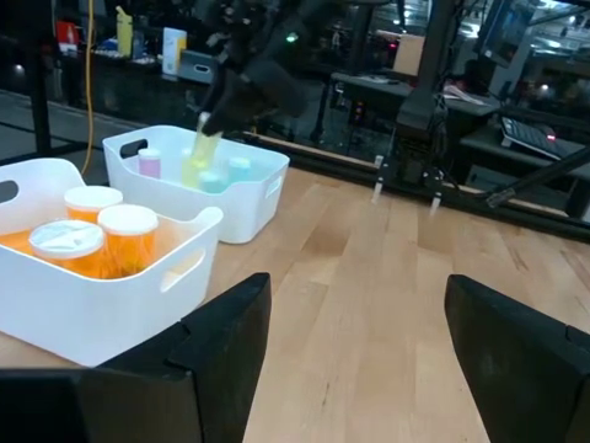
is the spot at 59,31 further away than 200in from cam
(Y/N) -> N.
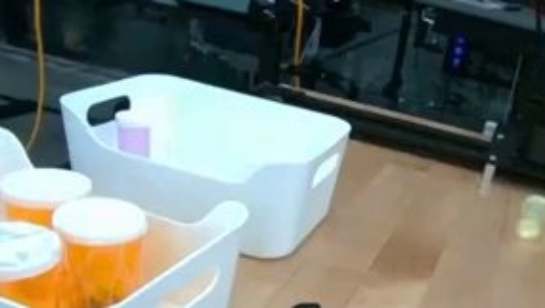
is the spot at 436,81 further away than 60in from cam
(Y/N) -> Y.
